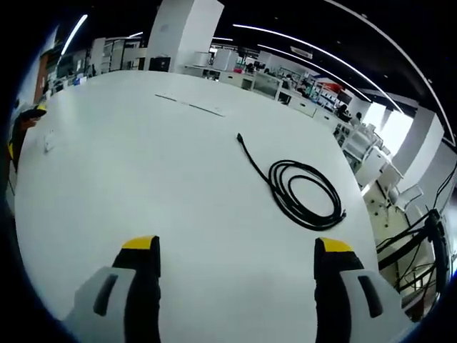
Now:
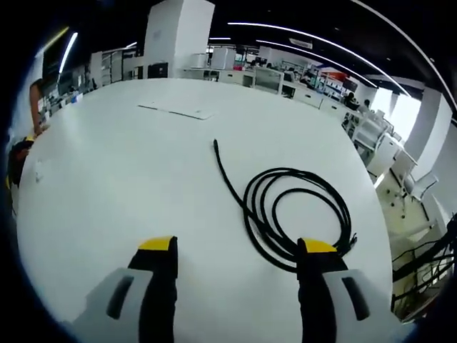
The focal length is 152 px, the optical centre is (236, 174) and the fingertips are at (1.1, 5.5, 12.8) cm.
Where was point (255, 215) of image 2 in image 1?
[279, 189]
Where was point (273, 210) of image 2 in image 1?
[289, 186]
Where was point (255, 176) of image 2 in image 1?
[273, 163]
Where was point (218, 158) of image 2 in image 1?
[245, 148]
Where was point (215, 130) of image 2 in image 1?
[234, 126]
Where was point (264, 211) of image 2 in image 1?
[284, 187]
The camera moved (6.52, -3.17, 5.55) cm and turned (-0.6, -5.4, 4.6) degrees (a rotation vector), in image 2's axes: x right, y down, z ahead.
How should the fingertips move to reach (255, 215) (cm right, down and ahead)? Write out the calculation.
Same point in image 1: (279, 189)
Lens distortion: small
Corrected for the turn = (279, 189) rotated by (0.6, 5.4, -4.6) degrees = (296, 184)
Parallax in x = 296 - 255 = 41 px
Pixels from centre = 296 - 236 = 60 px
Depth = (focal length × move right - pixels from centre × move ahead) / parallax = (152 × 6.52 - 60 × 5.55) / 41 = (991.04 - 333) / 41 = 658.04 / 41 = 16.0 cm
Right of the camera ≈ 2.1 cm
Down from the camera ≈ 4.5 cm
From the fingertips = (right, down, depth) - fingertips = (2.1, 4.5, 16.0) - (1.1, 5.5, 12.8) = (1.0, -1.0, 3.2) cm
Between the fingers? no
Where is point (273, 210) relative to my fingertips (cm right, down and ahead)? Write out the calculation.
Same point in image 1: (289, 186)
Lens distortion: too large to triangulate
Estimated depth ≈ 16.6 cm
Right of the camera ≈ 4.2 cm
Down from the camera ≈ 4.1 cm
From the fingertips = (right, down, depth) - fingertips = (4.2, 4.1, 16.6) - (1.1, 5.5, 12.8) = (3.1, -1.4, 3.8) cm
Between the fingers? no
